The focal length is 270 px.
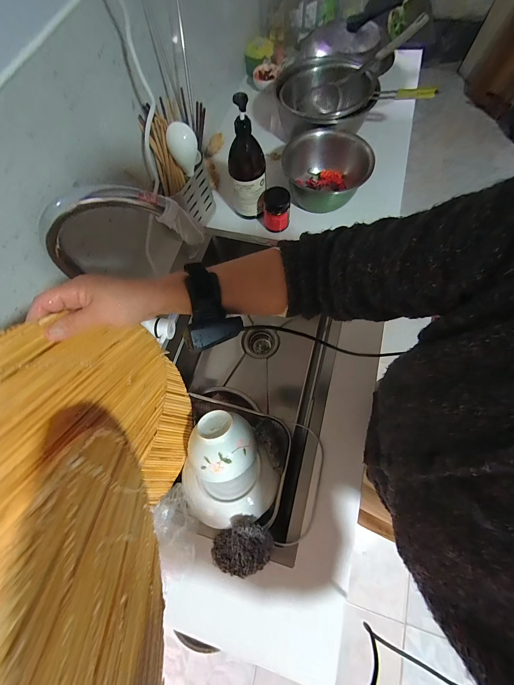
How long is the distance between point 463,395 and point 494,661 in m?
0.170

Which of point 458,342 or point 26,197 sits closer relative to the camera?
point 458,342

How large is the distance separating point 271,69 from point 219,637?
1468 mm

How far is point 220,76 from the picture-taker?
873 mm

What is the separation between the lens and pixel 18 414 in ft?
0.872

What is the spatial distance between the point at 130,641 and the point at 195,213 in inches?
29.75

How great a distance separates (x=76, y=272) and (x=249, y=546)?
50.9 cm

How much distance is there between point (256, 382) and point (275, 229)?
2.016 ft

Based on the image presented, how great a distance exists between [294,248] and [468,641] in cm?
36.4

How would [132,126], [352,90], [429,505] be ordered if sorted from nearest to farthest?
[429,505] < [132,126] < [352,90]

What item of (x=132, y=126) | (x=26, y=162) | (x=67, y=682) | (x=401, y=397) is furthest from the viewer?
(x=132, y=126)

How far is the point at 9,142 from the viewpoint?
34.2 cm

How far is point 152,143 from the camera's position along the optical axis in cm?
57.3

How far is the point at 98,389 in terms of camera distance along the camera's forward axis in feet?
1.147

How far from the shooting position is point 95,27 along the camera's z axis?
0.408 metres

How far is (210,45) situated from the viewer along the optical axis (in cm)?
79.5

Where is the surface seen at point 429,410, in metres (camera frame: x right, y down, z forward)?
(0.154, 0.061, 0.244)

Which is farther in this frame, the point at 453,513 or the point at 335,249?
the point at 335,249

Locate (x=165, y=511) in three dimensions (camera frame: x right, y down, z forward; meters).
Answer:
(-0.168, 0.310, 0.501)

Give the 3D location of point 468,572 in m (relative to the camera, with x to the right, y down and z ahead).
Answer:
(0.148, 0.161, 0.191)

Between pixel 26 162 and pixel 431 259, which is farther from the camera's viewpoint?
pixel 26 162

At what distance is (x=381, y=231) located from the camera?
0.866 ft

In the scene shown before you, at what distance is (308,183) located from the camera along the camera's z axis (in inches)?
29.79
